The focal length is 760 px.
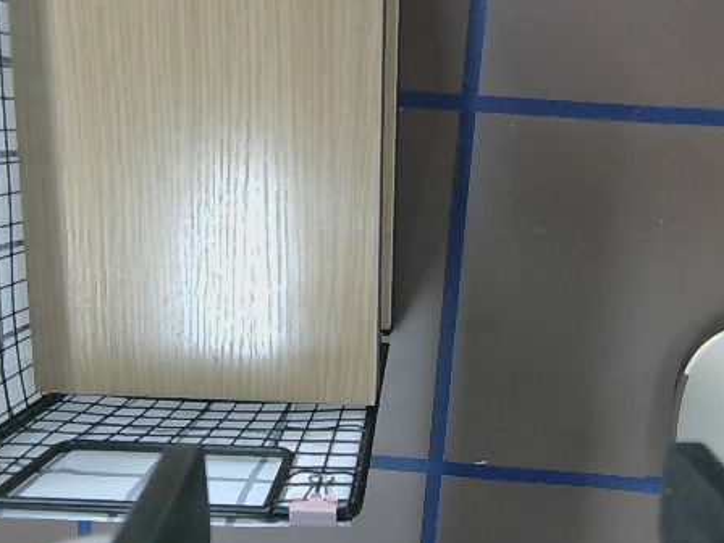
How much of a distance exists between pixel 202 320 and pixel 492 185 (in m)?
0.205

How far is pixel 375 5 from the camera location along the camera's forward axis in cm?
31.1

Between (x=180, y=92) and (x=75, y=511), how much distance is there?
0.178 m

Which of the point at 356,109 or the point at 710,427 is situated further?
the point at 710,427

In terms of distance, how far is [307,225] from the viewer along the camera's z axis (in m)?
0.336

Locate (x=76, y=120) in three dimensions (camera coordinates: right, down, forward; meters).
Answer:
(-0.127, -0.067, 0.339)

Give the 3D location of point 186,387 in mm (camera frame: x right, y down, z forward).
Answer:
(-81, 53, 351)

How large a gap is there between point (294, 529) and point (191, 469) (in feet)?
1.349

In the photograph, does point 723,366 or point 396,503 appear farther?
point 396,503

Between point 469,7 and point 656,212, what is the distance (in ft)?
0.550

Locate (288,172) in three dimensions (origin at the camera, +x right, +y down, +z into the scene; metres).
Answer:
(-0.032, -0.044, 0.333)

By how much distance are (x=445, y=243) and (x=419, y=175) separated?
45 mm

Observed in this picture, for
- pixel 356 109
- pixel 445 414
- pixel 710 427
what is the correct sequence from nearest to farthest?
pixel 356 109, pixel 710 427, pixel 445 414

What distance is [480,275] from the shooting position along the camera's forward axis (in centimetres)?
47.4

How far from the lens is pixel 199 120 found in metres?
0.334

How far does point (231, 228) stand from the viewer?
0.341 m

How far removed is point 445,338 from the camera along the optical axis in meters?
0.483

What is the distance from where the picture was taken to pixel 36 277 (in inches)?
13.97

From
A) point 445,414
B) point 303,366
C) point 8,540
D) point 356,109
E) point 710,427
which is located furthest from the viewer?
point 8,540

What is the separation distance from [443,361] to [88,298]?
22.8 centimetres

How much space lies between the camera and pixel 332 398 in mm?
343

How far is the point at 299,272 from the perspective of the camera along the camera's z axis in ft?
1.117

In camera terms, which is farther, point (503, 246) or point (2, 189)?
point (503, 246)
